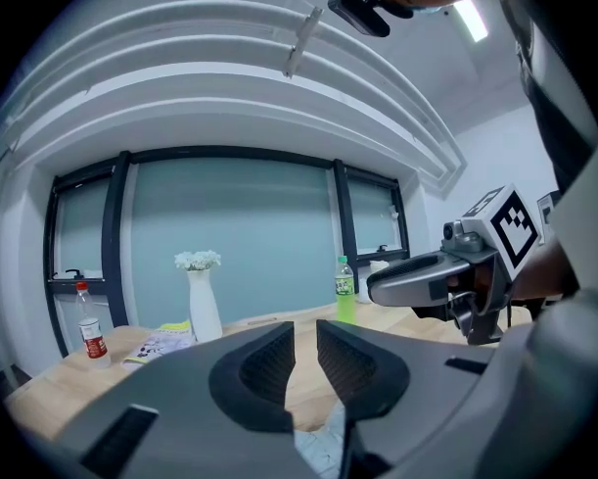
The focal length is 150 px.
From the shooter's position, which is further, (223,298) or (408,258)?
(408,258)

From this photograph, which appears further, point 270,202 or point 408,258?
point 408,258

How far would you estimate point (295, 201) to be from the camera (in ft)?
3.619

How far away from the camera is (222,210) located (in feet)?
2.943

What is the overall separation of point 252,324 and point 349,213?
1052 mm

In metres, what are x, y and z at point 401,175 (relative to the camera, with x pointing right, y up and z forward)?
(1.185, 0.748, 1.432)

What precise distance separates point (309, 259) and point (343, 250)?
11.82 inches

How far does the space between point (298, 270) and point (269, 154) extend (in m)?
0.889

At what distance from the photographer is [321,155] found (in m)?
1.129

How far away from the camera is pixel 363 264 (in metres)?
1.181

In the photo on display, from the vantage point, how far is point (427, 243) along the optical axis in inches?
49.05

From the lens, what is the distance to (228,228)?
0.899 metres

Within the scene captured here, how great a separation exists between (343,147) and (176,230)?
1.318 metres

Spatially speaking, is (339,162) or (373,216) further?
(373,216)

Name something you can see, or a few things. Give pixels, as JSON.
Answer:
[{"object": "white ribbed ceiling", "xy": [211, 91]}]

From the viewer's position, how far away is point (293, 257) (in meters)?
1.040

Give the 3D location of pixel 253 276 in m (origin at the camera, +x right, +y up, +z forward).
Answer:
(-0.294, -0.242, 0.920)

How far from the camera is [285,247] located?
102.7 centimetres
